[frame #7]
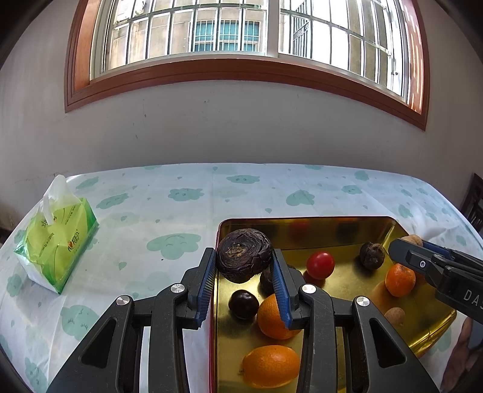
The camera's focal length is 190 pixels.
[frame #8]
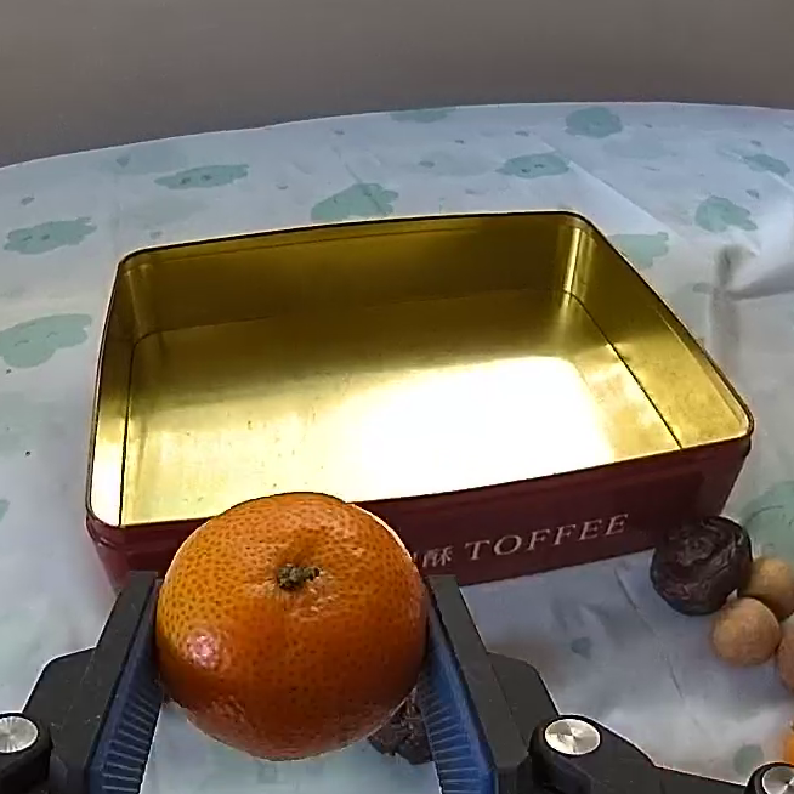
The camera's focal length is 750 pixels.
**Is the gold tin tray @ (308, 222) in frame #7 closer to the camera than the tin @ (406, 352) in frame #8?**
Yes.

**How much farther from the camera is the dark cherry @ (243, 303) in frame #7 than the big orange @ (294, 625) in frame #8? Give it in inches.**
1.5 in.

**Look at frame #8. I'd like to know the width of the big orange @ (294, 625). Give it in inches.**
~1.5 in.

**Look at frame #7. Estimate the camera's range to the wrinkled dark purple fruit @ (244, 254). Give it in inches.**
~4.3 in.

